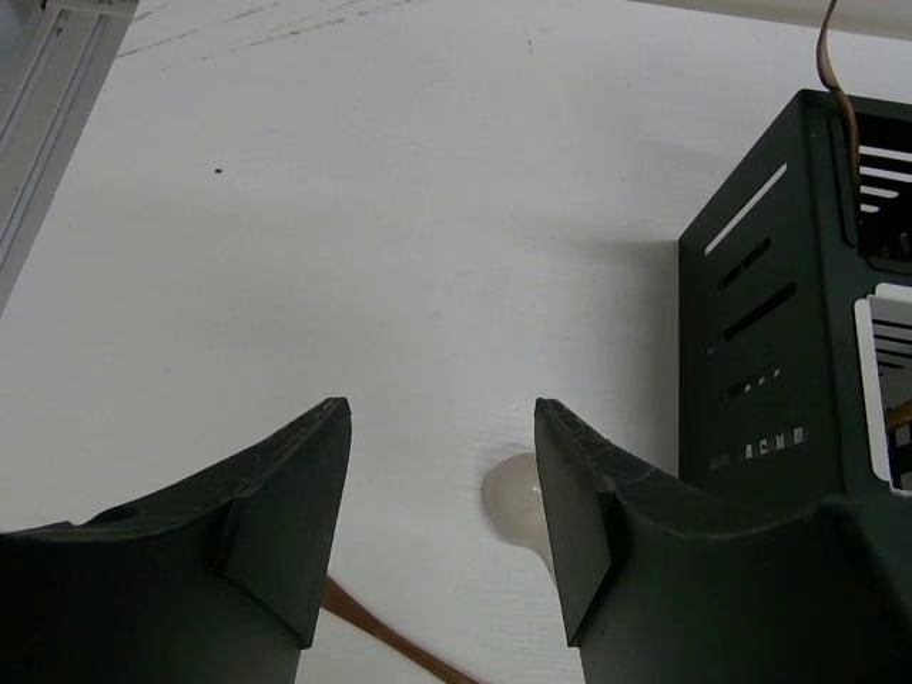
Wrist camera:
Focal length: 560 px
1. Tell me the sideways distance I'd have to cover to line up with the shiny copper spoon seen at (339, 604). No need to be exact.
5 centimetres left
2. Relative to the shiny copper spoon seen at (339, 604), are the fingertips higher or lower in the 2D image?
higher
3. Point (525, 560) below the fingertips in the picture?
yes
